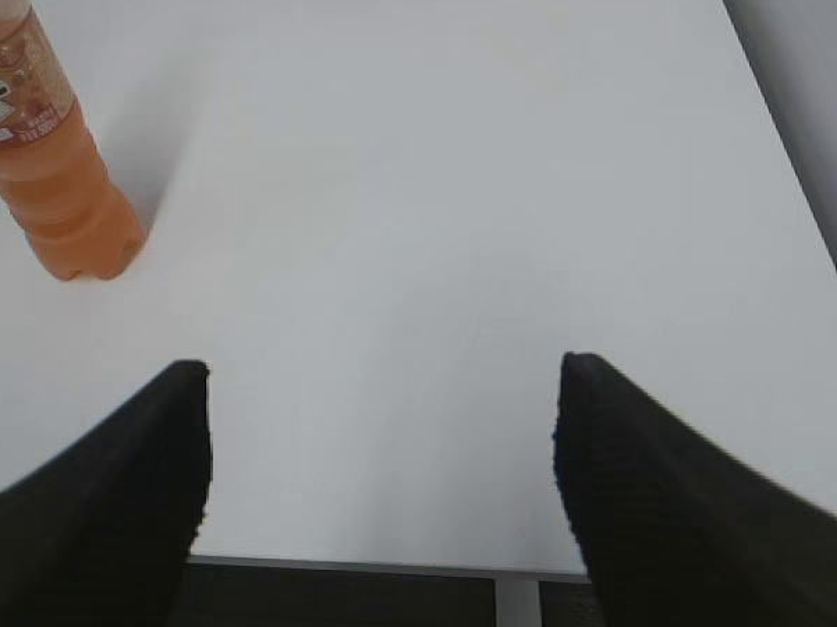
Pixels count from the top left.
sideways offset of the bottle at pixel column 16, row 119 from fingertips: 17.6 cm to the left
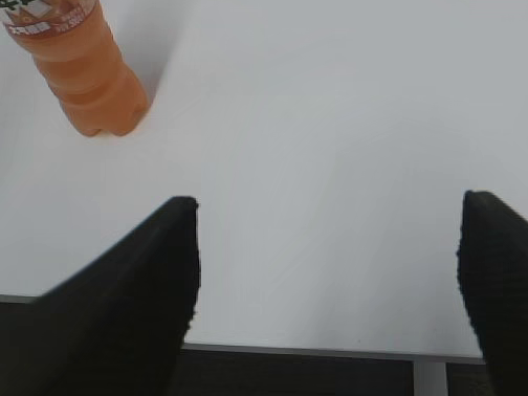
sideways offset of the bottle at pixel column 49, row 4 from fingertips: 17.5 cm to the left
